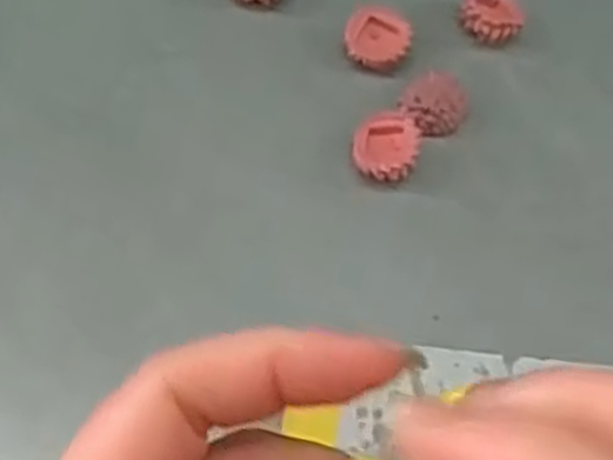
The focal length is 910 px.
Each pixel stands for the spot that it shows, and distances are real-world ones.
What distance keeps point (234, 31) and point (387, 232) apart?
0.277 ft

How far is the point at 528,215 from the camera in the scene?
0.880 ft

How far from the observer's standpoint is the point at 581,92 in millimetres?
289

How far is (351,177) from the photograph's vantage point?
0.883 feet

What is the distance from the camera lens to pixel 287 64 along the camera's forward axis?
287 millimetres

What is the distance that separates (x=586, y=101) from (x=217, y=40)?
11.7 cm

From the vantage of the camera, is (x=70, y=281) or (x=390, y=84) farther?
(x=390, y=84)

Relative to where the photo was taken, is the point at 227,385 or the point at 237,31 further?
the point at 237,31

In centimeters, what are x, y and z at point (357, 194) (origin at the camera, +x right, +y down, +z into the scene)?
(1.5, -1.0, 26.7)

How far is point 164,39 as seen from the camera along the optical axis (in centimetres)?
28.7

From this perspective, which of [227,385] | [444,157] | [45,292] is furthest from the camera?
[444,157]

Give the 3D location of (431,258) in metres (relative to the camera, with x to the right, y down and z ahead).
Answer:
(0.035, 0.008, 0.260)

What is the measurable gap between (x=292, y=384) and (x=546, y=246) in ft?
0.40

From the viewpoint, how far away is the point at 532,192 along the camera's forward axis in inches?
10.72

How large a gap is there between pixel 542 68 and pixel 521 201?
4.9 cm

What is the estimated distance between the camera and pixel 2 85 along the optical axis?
0.27 meters

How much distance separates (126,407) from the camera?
6.56 inches

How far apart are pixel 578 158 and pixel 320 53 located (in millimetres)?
85

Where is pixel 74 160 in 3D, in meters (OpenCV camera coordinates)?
(-0.068, -0.020, 0.263)

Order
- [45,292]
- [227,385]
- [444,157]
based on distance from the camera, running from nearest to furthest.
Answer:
[227,385]
[45,292]
[444,157]

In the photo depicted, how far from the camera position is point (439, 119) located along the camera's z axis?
10.78 inches

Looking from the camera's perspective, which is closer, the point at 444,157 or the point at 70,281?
the point at 70,281

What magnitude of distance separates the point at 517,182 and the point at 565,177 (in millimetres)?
15
